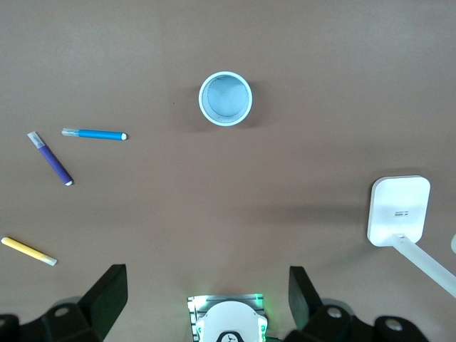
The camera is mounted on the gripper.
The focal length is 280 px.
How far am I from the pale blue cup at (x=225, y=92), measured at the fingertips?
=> About 44cm
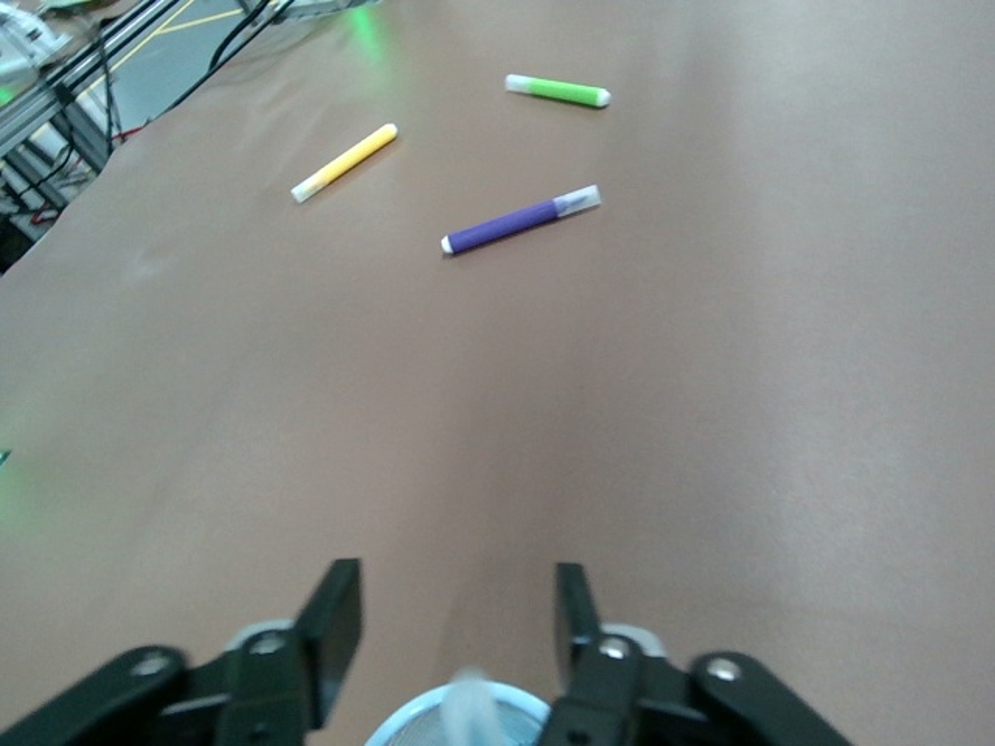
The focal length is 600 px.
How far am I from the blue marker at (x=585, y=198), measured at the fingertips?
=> About 38cm
